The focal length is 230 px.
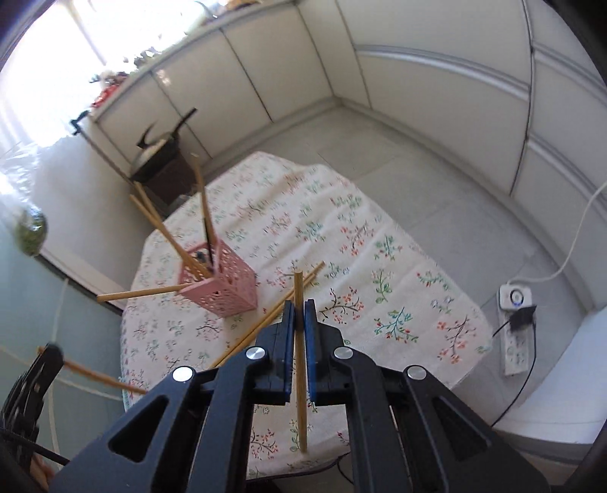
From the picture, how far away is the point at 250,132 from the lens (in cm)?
119.0

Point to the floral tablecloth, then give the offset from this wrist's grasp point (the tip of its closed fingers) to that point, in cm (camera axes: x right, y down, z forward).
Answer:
[379,266], offset (10.6, -1.6, 17.2)

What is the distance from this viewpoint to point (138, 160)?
812mm

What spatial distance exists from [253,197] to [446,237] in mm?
512

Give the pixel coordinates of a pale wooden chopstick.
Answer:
[301, 360]

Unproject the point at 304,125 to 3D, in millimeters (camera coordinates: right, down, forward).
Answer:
(28, -717, 1204)

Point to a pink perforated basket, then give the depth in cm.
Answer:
[224,284], 27.7 cm

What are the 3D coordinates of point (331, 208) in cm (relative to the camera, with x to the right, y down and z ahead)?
(5.4, -7.3, 39.3)

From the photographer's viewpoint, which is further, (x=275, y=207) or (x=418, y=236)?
(x=418, y=236)

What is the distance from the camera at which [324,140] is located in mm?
1035

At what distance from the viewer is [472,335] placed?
0.667ft

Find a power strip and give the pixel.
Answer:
(516, 341)

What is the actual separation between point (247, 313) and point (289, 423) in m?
0.17

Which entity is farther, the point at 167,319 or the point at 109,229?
the point at 109,229

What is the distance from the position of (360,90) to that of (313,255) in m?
0.96

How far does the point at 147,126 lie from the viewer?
90.6 centimetres

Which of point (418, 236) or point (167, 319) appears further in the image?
point (418, 236)

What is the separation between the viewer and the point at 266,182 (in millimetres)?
495

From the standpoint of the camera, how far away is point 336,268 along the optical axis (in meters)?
0.33

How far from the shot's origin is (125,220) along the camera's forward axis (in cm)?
82.6
